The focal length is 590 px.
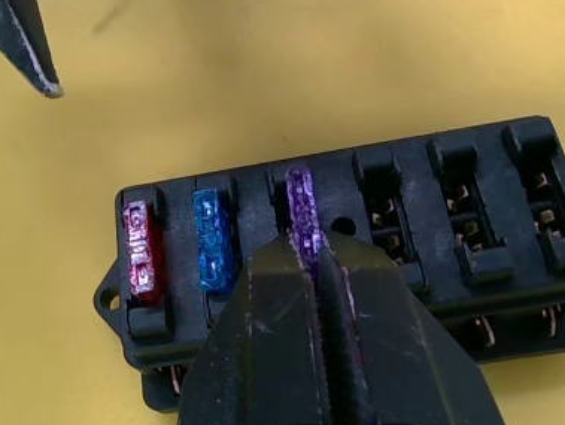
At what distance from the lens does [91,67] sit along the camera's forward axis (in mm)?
162

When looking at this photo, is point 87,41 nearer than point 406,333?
No

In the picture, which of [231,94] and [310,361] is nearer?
[310,361]

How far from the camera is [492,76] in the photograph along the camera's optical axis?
0.155 m

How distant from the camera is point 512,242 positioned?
10.9 cm

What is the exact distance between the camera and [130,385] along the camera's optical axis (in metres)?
0.128

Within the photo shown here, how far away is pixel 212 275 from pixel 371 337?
0.144 ft

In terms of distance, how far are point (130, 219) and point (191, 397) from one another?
0.056 m

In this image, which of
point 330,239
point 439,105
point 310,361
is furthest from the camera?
point 439,105

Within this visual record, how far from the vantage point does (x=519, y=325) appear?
4.73 inches

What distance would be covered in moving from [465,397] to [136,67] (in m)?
0.129

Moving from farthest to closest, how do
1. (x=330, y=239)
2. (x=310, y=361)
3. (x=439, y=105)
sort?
(x=439, y=105)
(x=330, y=239)
(x=310, y=361)

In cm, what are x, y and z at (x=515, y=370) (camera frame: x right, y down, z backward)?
(5.0, 3.4, -12.7)

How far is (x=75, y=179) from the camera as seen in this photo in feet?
0.484

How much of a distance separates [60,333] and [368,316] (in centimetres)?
8.8

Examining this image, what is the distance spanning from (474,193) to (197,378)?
72mm

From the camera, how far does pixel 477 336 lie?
119 mm

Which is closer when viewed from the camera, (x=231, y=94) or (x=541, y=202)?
(x=541, y=202)

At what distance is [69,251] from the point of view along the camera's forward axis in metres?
0.140

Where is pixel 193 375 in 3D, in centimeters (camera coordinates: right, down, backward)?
(-1.0, 1.9, -6.7)

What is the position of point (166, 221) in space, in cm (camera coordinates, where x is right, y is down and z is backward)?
(-2.3, 0.2, -11.6)

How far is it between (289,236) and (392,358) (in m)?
0.036

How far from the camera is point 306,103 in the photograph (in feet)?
0.507
